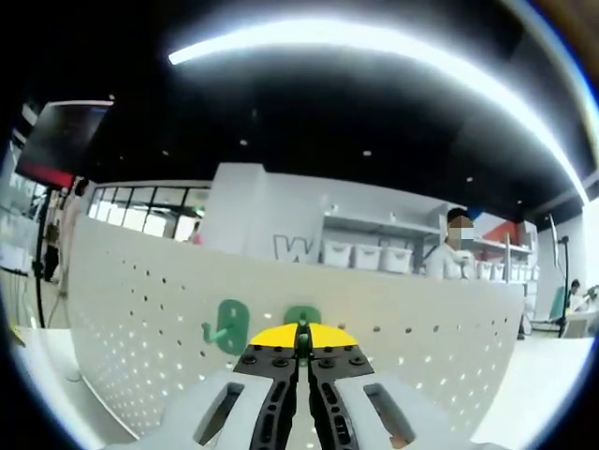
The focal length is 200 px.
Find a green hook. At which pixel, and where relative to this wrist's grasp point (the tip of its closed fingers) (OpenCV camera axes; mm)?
(300, 318), offset (-13, 4, -2)

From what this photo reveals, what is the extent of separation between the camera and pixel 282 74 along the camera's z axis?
1.42 metres

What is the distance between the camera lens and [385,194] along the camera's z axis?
8.707 feet

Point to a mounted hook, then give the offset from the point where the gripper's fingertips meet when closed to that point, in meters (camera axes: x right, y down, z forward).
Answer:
(227,327), offset (-0.068, 0.017, 0.002)

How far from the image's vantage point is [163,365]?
0.406ft

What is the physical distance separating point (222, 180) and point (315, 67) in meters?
2.04

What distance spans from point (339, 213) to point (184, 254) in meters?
2.00

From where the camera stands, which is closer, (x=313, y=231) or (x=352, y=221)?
(x=352, y=221)

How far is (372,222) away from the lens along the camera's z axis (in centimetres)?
208.8

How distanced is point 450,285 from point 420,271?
105.35 inches

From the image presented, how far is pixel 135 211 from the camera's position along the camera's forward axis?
339.5 cm

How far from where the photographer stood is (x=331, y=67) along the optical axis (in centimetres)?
130.2

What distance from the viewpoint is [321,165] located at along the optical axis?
261.3 cm

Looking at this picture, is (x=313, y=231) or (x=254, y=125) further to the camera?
(x=313, y=231)

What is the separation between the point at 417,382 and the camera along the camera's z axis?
10.3 centimetres

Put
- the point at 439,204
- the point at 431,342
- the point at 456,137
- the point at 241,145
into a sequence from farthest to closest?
the point at 439,204 → the point at 241,145 → the point at 456,137 → the point at 431,342

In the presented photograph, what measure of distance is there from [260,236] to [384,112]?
2.12 metres

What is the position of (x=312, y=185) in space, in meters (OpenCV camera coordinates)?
(0.128, -0.659, 2.773)

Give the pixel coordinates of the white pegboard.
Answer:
(140, 319)

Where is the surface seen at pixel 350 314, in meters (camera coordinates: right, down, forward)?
(0.032, 0.057, 0.125)
